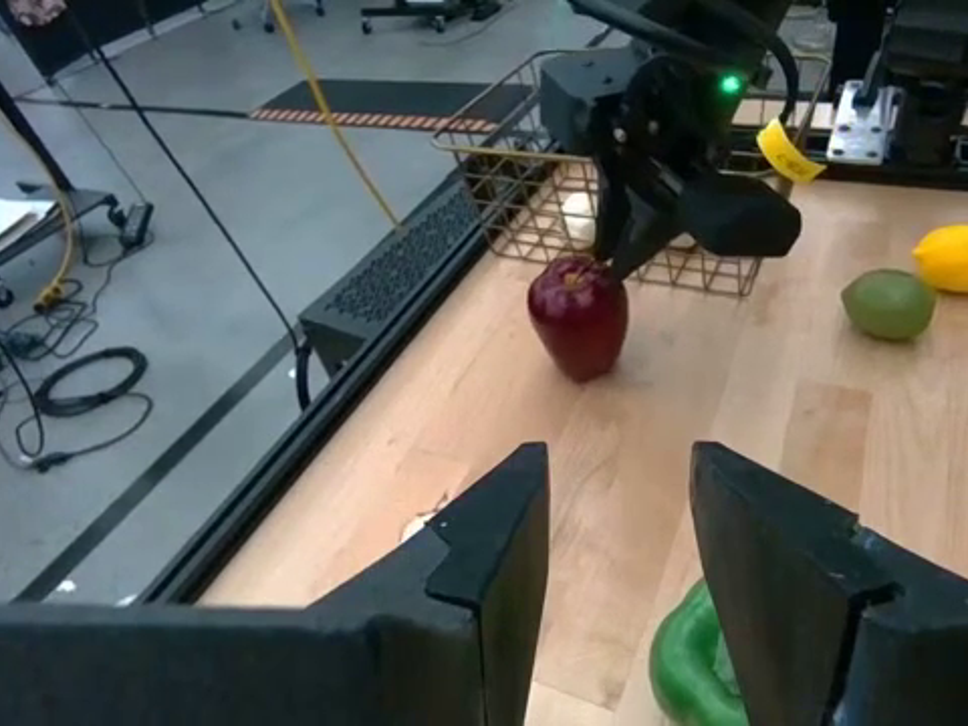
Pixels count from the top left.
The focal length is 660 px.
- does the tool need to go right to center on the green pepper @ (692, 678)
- yes
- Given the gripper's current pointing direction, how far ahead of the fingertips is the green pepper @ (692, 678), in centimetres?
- ~10.1 centimetres
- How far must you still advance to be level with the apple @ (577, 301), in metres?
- ~0.334 metres
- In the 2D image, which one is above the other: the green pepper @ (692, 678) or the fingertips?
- the fingertips
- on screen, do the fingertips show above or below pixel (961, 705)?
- above
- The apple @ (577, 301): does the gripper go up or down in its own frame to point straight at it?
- down
